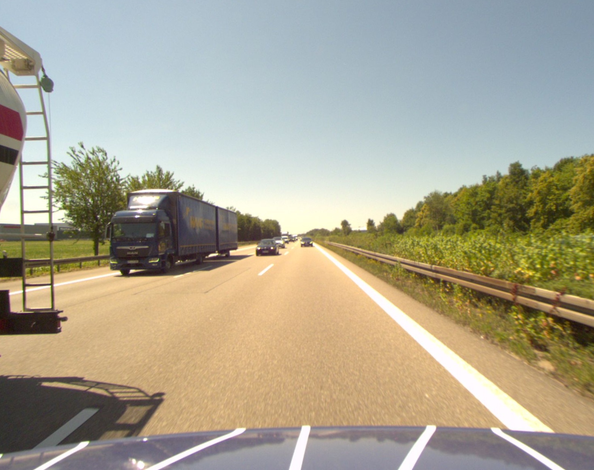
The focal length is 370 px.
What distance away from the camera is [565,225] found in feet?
166

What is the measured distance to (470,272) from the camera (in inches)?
280

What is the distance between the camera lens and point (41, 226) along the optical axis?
442 cm

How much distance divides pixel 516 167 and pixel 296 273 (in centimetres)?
7325

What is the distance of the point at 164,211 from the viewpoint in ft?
59.7

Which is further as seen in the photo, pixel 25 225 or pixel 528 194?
pixel 528 194

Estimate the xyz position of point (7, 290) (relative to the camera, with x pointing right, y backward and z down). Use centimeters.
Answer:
(-296, -385, 57)

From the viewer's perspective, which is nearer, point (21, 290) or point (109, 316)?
point (21, 290)

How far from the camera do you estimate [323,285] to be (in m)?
12.1

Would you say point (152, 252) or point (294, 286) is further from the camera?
point (152, 252)

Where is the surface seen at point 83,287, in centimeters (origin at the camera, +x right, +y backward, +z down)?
(-787, -1381, 196)

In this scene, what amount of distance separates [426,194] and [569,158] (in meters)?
24.1

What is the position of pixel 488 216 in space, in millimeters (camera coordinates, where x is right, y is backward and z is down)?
(38360, -73002, -3539)

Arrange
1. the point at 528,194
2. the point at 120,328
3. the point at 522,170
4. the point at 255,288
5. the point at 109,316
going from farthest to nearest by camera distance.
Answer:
the point at 522,170
the point at 528,194
the point at 255,288
the point at 109,316
the point at 120,328

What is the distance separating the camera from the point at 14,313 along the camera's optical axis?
4.03 metres

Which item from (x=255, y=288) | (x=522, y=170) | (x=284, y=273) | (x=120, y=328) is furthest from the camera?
(x=522, y=170)

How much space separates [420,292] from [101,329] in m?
7.47

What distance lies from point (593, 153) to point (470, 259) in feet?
209

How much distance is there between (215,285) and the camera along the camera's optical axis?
1304 cm

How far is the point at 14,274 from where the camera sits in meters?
3.90

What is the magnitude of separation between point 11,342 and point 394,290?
8937 millimetres

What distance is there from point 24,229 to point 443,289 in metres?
8.97

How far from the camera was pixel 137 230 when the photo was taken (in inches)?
712
